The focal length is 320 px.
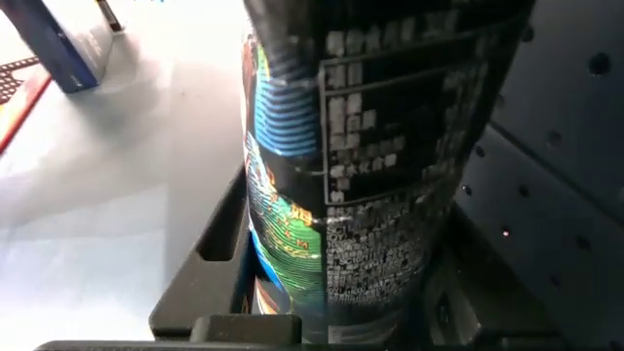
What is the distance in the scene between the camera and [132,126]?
24.2 centimetres

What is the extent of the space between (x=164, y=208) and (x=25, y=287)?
0.07 meters

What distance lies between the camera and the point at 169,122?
24.1 cm

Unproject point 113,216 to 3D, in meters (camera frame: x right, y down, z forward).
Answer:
(-0.110, 0.024, 0.178)

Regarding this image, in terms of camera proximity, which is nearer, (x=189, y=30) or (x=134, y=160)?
(x=134, y=160)

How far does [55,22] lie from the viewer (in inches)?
10.90

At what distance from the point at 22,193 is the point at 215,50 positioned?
0.685 feet

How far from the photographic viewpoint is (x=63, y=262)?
6.30 inches

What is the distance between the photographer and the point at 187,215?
17.5 cm

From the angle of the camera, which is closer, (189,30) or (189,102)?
(189,102)

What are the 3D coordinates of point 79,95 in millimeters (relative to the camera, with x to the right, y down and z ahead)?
(-213, -73, 294)

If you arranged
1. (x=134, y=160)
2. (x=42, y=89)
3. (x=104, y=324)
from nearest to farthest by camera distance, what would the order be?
1. (x=104, y=324)
2. (x=134, y=160)
3. (x=42, y=89)

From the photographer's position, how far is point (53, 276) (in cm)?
15.5

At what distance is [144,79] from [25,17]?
0.344ft

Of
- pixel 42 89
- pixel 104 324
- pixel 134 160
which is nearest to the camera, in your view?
pixel 104 324

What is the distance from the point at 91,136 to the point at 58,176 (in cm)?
4.3

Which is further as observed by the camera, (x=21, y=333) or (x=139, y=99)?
(x=139, y=99)

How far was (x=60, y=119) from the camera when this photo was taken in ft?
0.87

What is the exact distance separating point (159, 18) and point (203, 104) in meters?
0.26

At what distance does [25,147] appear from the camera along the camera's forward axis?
24.0cm

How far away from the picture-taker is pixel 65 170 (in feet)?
0.70

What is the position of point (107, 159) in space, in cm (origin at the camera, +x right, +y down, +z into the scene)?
(-13.7, -1.0, 21.6)

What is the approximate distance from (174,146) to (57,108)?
150 millimetres
